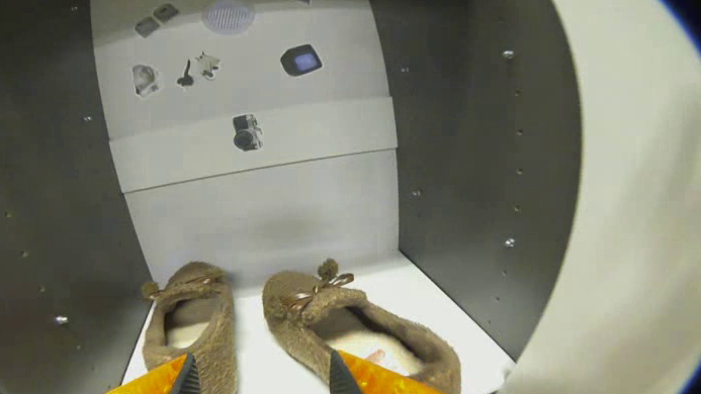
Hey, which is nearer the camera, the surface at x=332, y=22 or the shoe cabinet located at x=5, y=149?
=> shoe cabinet located at x=5, y=149
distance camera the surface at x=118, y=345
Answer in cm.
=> 22.0
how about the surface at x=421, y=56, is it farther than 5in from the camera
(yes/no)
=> Yes
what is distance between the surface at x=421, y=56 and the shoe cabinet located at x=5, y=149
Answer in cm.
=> 36.3
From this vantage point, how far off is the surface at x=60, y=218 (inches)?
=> 7.1
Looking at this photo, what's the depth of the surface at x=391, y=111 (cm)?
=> 39.6
